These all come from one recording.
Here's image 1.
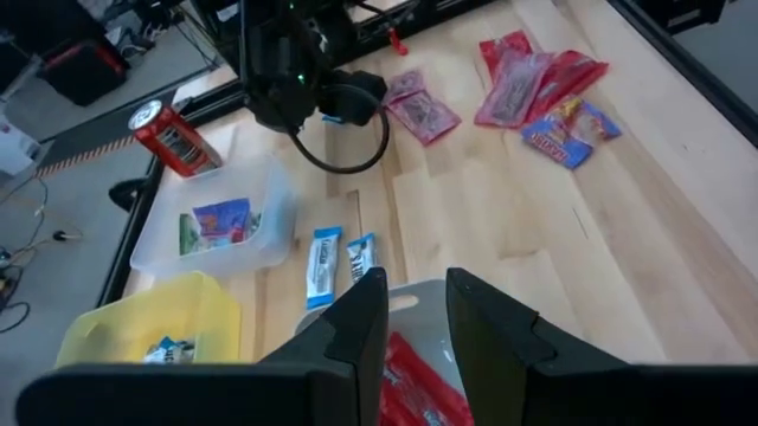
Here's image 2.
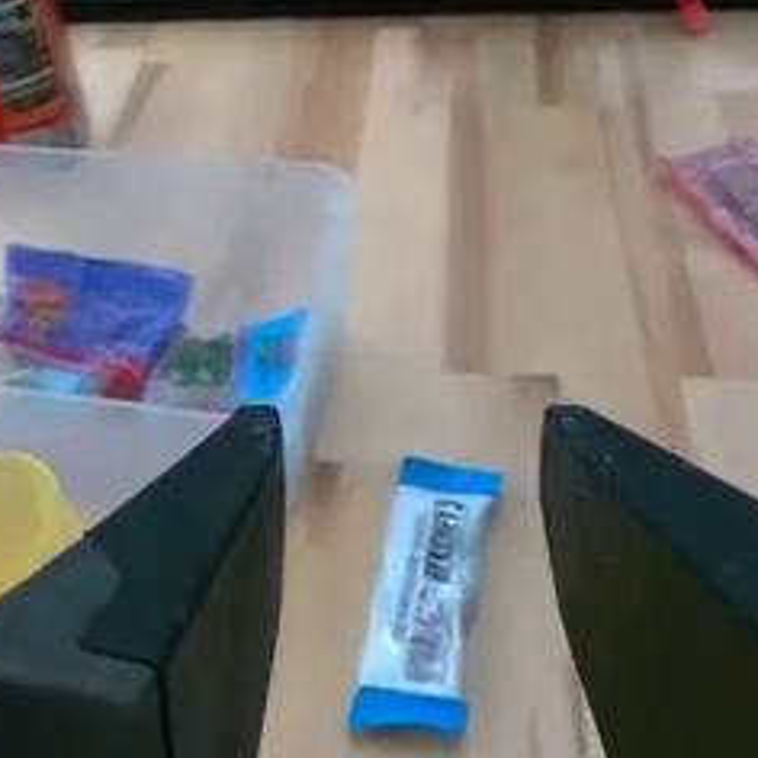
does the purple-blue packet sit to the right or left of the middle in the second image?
left
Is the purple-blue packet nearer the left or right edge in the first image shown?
left
